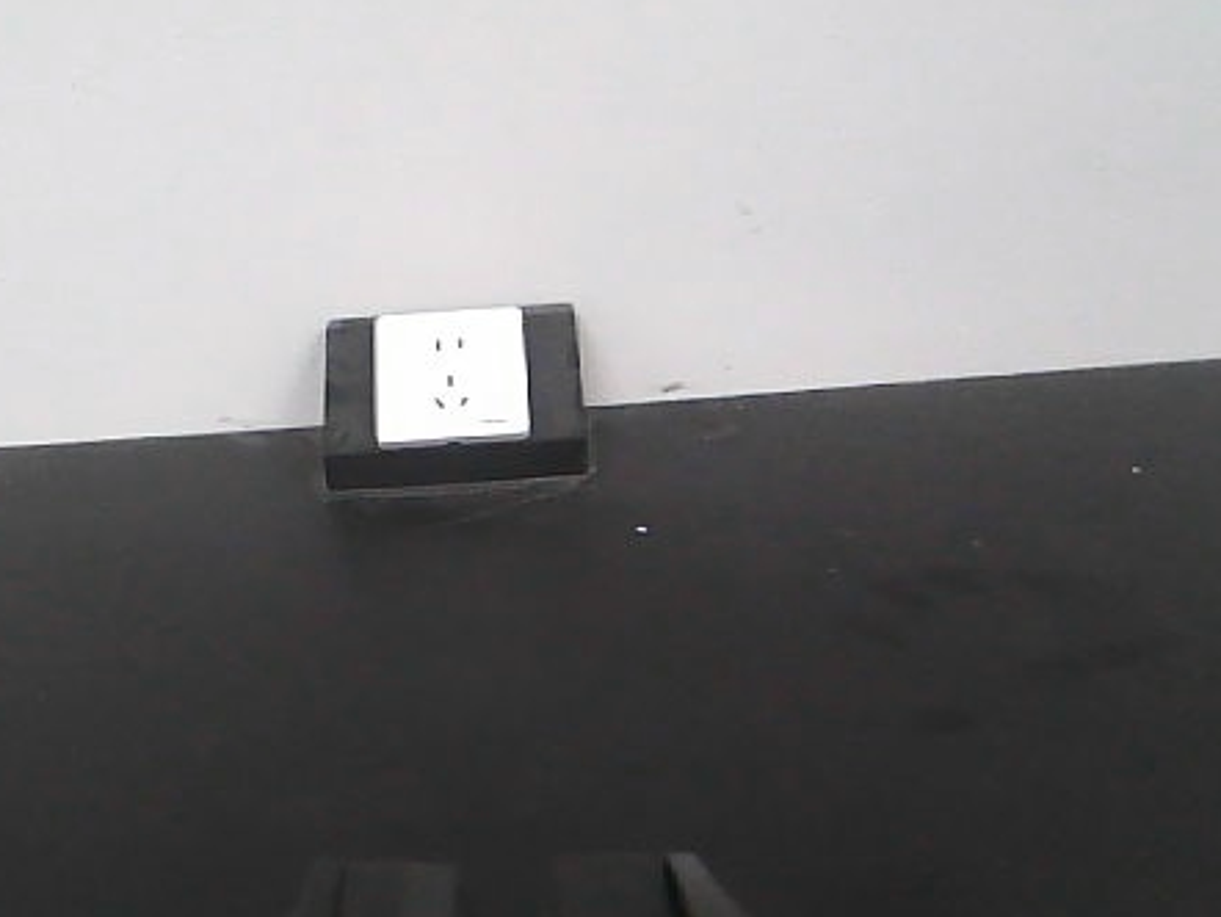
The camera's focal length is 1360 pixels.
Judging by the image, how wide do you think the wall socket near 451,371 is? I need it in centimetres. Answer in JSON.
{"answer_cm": 8.4}

